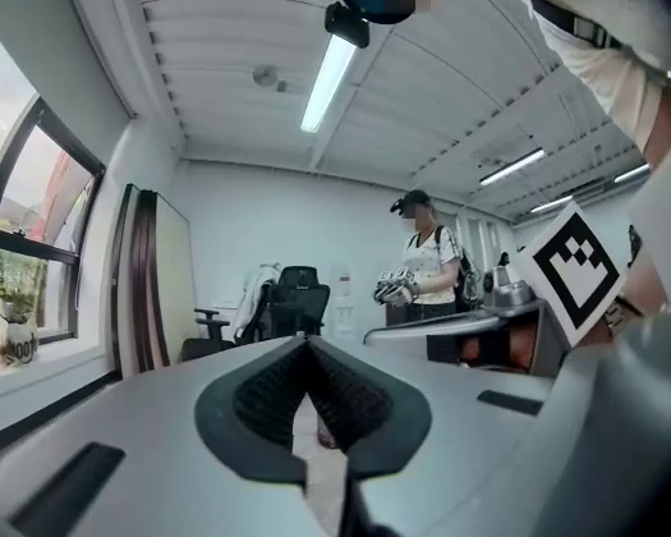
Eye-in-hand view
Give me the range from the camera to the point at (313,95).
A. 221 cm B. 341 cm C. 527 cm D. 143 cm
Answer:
D
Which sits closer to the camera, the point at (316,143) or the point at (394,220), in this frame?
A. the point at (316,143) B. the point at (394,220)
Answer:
A
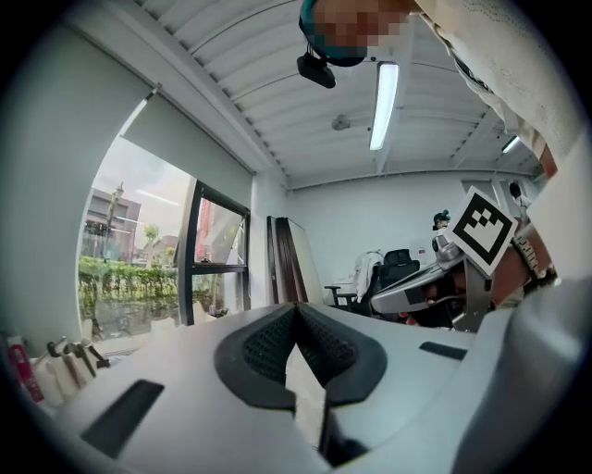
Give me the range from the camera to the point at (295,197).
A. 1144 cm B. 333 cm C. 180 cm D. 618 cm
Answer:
B
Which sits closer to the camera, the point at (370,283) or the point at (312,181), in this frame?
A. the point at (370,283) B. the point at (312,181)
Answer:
A
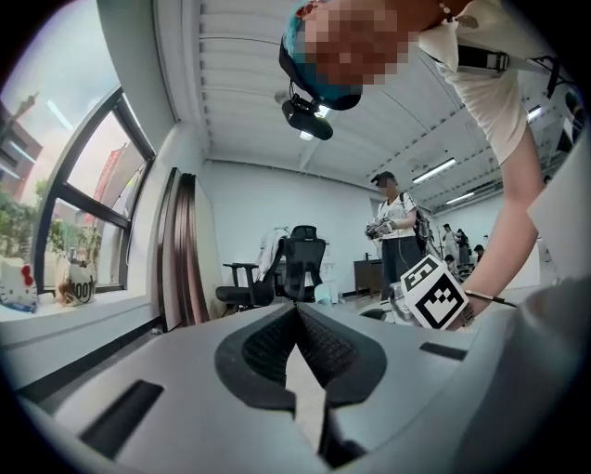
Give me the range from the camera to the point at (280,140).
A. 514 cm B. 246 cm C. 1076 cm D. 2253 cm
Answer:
B
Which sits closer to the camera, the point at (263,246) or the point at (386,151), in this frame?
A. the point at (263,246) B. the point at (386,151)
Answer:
A
